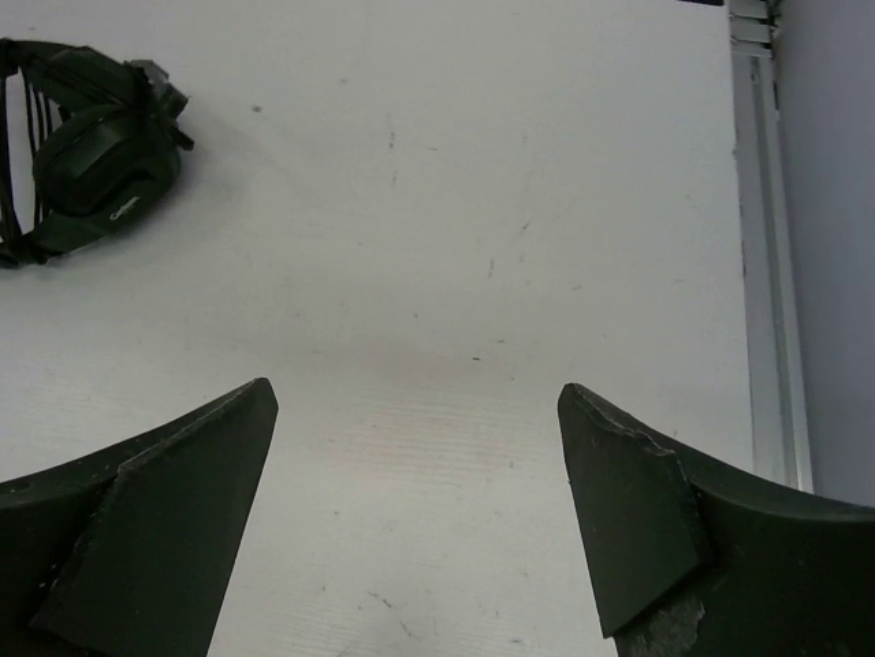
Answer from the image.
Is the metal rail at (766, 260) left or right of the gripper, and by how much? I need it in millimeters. 262 mm right
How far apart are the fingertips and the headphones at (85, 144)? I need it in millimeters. about 310 mm
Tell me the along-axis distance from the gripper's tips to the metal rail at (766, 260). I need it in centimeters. about 22.8 cm
